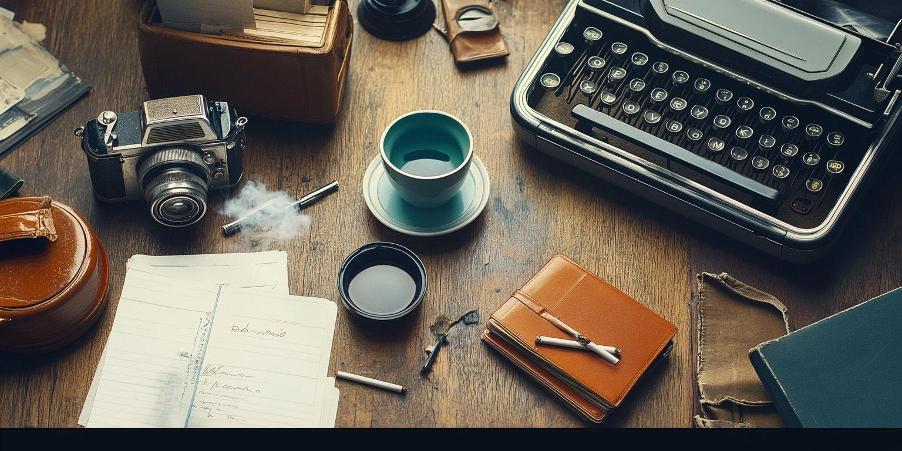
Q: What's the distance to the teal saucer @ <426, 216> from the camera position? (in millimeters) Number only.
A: 770
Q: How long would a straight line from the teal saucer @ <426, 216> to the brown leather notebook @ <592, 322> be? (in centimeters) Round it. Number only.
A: 18
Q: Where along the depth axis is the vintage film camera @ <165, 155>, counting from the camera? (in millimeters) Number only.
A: 717
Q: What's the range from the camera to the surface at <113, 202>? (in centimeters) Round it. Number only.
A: 78
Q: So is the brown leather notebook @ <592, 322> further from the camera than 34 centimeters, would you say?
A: Yes.
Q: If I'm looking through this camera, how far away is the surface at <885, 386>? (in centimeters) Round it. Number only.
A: 66
